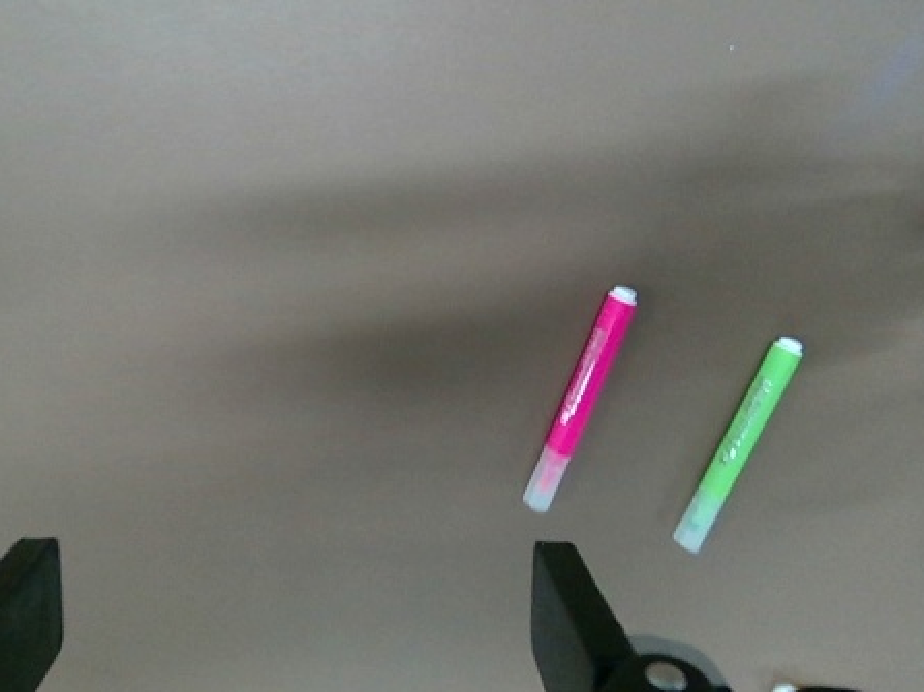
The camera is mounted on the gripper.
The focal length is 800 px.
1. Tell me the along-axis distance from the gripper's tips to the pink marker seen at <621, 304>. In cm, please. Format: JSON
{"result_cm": 25.4}
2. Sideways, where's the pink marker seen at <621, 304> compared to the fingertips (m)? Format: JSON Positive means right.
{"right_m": 0.151}
